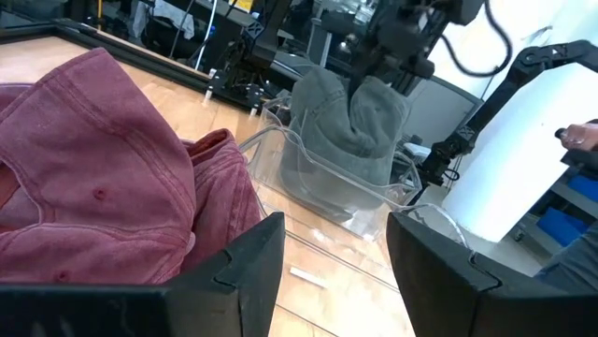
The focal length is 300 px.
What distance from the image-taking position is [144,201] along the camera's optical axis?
20.2cm

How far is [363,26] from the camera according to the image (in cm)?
43.6

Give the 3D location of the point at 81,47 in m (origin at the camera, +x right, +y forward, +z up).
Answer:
(-0.450, 0.611, 0.253)

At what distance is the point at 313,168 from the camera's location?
1.412 feet

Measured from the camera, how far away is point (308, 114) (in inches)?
17.06

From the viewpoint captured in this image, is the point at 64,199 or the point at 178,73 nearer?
the point at 64,199

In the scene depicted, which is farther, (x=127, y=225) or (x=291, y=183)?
(x=291, y=183)

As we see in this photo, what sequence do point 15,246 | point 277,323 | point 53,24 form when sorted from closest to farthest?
point 15,246
point 277,323
point 53,24

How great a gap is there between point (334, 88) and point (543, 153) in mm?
2786

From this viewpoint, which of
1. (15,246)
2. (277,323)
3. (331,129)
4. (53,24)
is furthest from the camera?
(53,24)

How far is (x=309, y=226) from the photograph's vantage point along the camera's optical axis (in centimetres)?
41.2

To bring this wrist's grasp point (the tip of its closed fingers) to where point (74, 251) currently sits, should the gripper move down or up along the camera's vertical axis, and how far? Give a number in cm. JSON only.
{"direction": "down", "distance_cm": 2.8}

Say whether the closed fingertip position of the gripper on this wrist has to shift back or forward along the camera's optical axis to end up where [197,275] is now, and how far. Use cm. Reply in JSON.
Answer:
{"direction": "back", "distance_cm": 4.9}

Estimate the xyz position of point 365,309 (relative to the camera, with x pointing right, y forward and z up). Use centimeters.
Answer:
(6.9, 32.3, -14.8)

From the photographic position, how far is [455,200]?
2907 millimetres

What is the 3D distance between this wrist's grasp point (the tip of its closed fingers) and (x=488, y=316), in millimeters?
62

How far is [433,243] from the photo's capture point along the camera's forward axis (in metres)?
0.08

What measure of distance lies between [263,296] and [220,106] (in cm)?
63.7

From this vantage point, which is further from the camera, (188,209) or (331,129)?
(331,129)

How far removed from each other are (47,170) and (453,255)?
0.23 meters

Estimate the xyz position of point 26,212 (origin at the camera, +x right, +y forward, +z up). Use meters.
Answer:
(-0.183, 0.199, -0.027)

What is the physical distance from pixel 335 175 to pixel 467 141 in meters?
0.56

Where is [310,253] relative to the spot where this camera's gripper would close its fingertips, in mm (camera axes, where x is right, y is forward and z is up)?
(1, 253, -79)

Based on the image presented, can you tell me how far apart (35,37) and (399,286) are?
0.75m

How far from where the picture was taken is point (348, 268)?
369 millimetres

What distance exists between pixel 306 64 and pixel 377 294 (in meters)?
1.06

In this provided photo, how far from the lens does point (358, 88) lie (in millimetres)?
437
